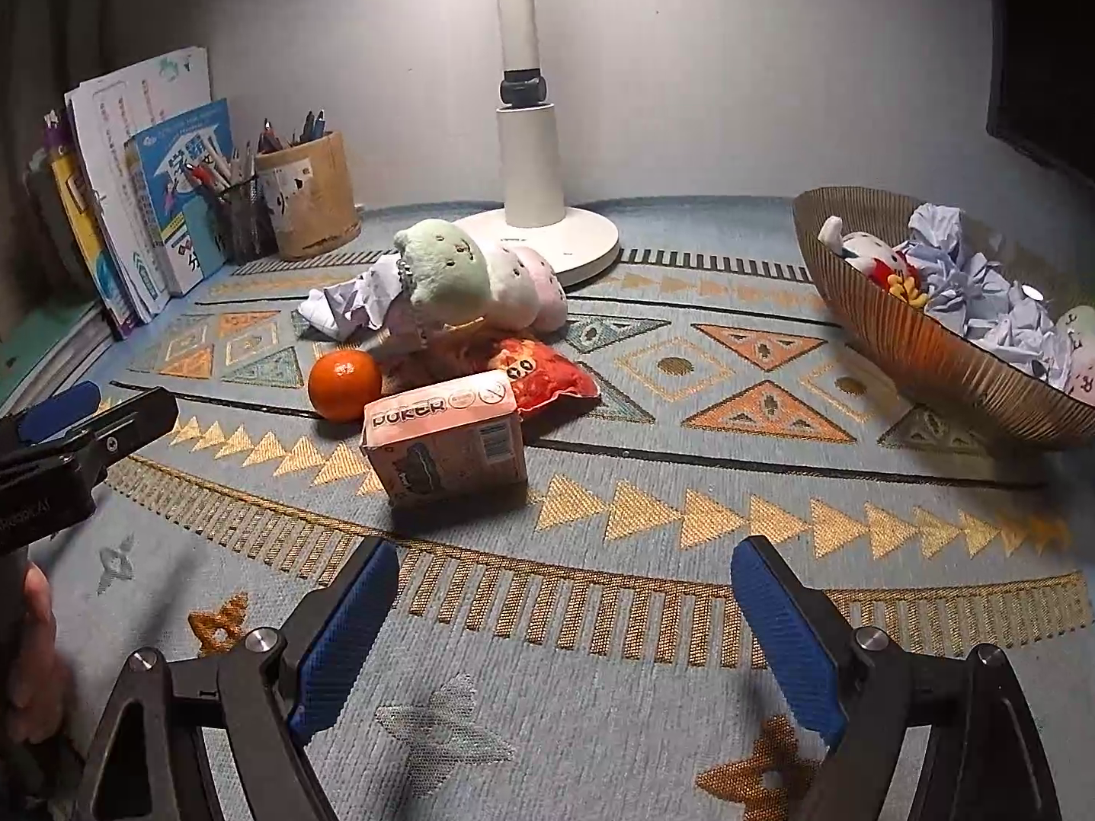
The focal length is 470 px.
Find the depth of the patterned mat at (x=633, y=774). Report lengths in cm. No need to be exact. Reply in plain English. That's 11 centimetres.
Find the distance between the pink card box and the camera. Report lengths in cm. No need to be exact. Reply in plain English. Close to 16 centimetres.
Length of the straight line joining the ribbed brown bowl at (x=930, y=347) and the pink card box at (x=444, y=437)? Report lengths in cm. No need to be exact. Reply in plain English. About 20 centimetres apart.
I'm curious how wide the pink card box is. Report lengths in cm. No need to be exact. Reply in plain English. Looks like 6 centimetres.
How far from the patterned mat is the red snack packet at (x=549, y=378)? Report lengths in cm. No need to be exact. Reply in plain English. About 16 centimetres.
